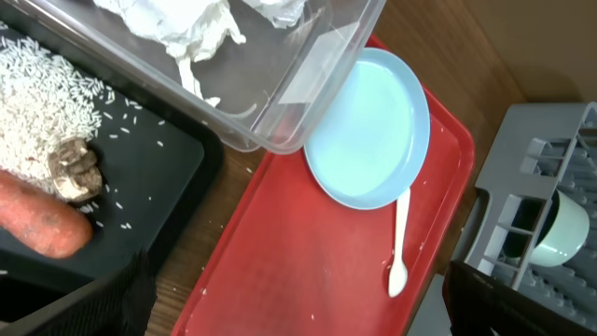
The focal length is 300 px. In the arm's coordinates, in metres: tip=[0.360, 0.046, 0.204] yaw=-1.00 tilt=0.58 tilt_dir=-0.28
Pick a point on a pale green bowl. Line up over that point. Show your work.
Pale green bowl: at (561, 230)
Where the gripper would land: (197, 185)
Offset right in the picture ≈ 0.422 m
Offset up in the picture ≈ -0.062 m
Picture right, in the arm's axes = (cos(yaw), sin(yaw)) = (cos(-1.00), sin(-1.00)) = (0.540, -0.841)
Picture up, in the arm's axes = (-sin(yaw), cos(yaw)) = (0.841, 0.540)
Move = offset right · picture right + offset up · picture up = 0.422 · (0.540, -0.841) + (-0.062) · (0.841, 0.540) = (0.176, -0.388) m
New position = tip + move = (0.360, 0.046) + (0.176, -0.388) = (0.536, -0.342) m
Length of the move = √(0.176² + (-0.388)²) = 0.426 m
Lined up before the move (within 0.02 m)? 0.426 ≥ 0.02, so no
